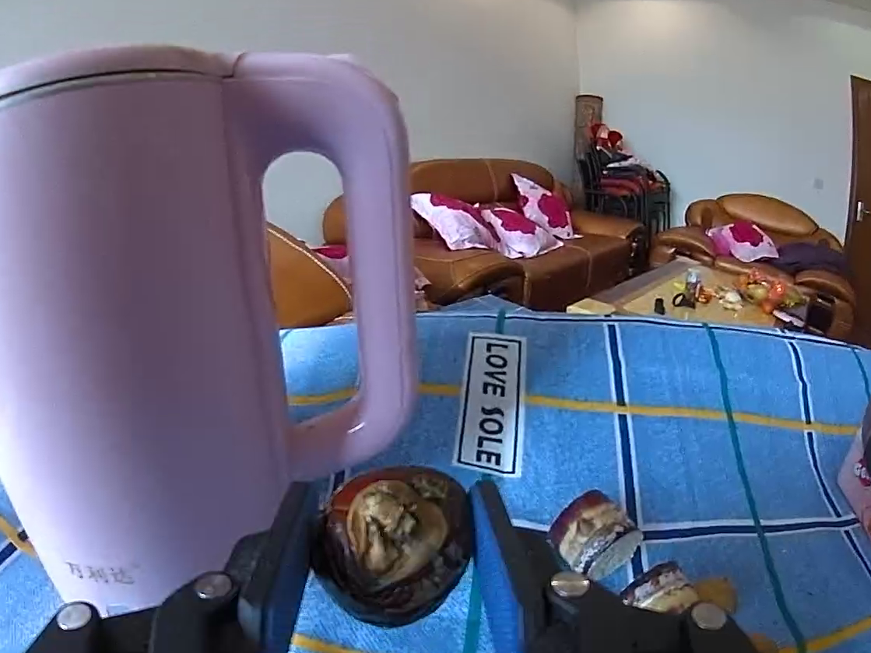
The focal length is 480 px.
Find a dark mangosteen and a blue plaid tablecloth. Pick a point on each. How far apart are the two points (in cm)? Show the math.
Dark mangosteen: pixel (394, 547), depth: about 9.7 cm
Blue plaid tablecloth: pixel (639, 403), depth: about 25.3 cm
Offset across the image: about 14.7 cm
Depth offset = 25.3 - 9.7 = 15.6 cm
Distance = sqrt(offset across the image^2 + depth offset^2) = sqrt(14.7^2 + 15.6^2) = 21.4 cm
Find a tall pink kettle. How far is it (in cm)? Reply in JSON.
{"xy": [133, 341], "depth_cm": 12.2}
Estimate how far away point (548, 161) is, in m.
3.50
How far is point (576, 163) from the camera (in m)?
3.68
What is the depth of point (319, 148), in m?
0.14
